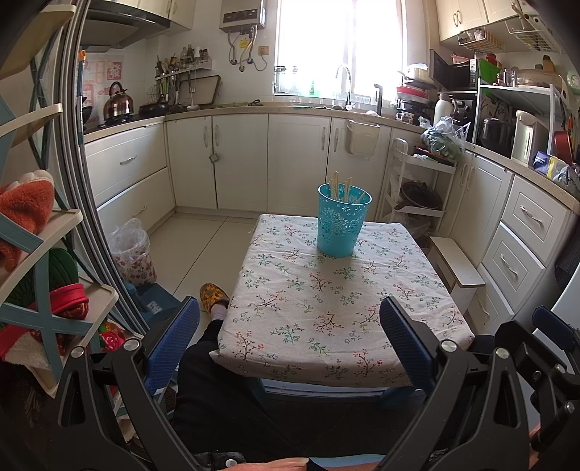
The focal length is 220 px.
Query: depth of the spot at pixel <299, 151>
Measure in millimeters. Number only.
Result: 1259
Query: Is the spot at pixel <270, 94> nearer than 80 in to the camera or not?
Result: Yep.
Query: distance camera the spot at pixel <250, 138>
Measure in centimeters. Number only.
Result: 124.8
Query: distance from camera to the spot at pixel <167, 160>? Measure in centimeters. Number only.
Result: 136.1
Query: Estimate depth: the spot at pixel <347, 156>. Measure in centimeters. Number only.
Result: 123.5
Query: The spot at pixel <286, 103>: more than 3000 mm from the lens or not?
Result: Nope.
